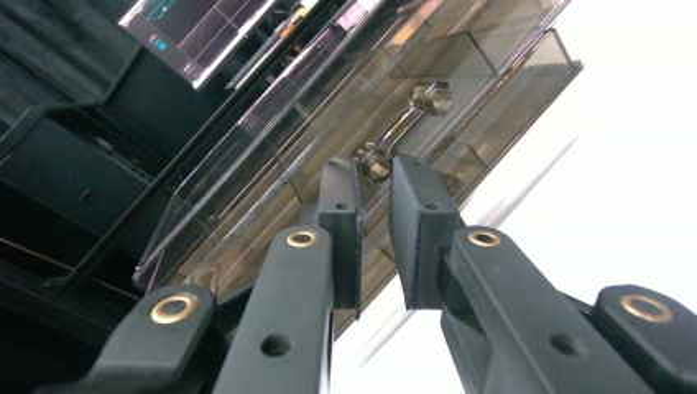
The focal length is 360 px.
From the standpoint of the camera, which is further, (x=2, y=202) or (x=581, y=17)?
(x=2, y=202)

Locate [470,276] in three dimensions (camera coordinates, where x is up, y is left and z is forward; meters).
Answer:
(-0.015, -0.023, 0.067)

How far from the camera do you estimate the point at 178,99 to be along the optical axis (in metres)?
1.652

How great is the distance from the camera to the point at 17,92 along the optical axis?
158.4cm

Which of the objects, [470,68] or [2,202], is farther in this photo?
[2,202]

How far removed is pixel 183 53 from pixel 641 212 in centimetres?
161.4

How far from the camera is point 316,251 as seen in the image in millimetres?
72

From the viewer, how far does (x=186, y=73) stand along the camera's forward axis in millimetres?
1438

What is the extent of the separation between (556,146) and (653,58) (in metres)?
0.060

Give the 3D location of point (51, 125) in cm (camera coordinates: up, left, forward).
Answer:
(23.5, 97.1, 115.8)

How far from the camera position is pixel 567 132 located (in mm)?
178

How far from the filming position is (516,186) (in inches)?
7.04

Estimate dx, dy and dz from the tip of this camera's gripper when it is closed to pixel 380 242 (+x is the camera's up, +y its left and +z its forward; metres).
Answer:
(-0.022, -0.007, 0.077)

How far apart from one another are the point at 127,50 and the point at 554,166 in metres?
2.025

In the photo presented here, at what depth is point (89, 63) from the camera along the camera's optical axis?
5.420ft

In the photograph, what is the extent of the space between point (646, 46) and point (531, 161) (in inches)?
3.14

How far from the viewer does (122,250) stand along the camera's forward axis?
3.749 ft

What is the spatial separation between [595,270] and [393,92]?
11.0 centimetres

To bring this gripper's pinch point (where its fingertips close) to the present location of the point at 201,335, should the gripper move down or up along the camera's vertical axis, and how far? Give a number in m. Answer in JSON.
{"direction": "down", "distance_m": 0.020}

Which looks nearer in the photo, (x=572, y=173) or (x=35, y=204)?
(x=572, y=173)

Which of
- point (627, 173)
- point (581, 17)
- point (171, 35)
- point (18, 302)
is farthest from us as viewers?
point (171, 35)

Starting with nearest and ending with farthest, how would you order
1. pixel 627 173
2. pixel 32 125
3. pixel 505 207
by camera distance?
pixel 627 173 → pixel 505 207 → pixel 32 125

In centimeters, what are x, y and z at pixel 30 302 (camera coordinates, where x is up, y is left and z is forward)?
(-29.5, 88.6, 98.6)

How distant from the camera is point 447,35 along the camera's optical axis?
169mm

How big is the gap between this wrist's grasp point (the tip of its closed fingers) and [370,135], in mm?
69

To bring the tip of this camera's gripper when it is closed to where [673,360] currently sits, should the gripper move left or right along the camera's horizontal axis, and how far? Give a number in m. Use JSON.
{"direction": "right", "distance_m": 0.035}

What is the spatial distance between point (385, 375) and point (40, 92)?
2106 millimetres
